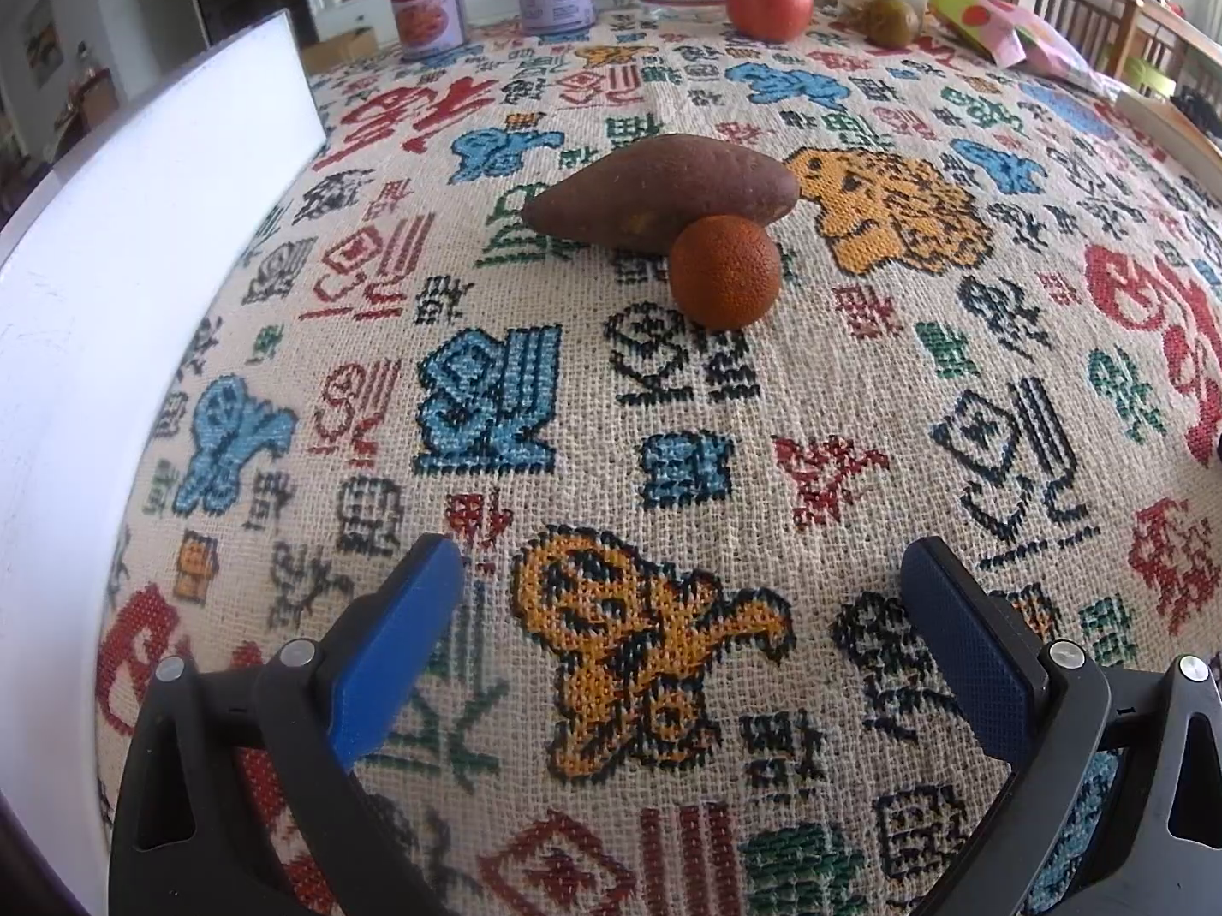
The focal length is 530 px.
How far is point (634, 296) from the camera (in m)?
0.162
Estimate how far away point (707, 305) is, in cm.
13.8
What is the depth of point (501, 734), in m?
0.088
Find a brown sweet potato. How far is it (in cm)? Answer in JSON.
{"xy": [661, 193], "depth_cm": 14.8}
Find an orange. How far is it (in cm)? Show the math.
Location: (725, 271)
Endpoints: (722, 215), (728, 329)
Apparent size = √((728 - 722)² + (329 - 215)²) = 114 px
Real size ≈ 3.1 cm
Distance = focal length × real size / apparent size = 530 × 3.1 / 114 = 14.4 cm
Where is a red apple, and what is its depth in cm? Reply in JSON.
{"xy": [768, 2], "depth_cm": 29.9}
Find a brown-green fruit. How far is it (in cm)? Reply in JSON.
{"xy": [891, 21], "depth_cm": 32.0}
